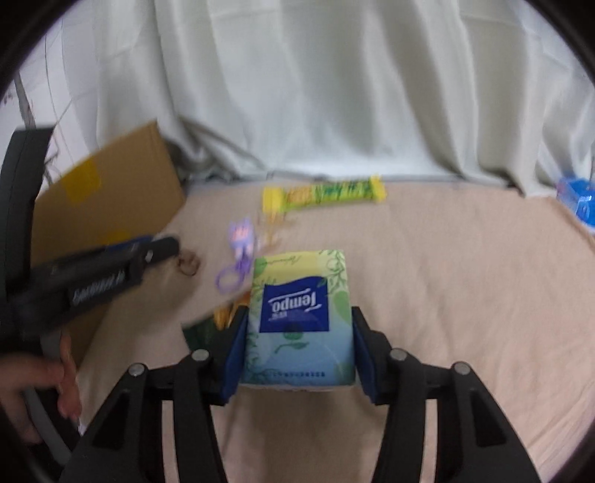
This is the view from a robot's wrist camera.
1. If I'm looking through this camera, how far away is the Tempo tissue pack at (299, 312) (cm)? Leave out the unit.
9.9
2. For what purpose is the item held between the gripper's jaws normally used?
It is normally used for wiping the nose, face or hands.
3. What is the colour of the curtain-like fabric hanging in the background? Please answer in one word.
White
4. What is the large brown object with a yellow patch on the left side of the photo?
A cardboard box
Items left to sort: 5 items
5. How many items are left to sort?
5 items
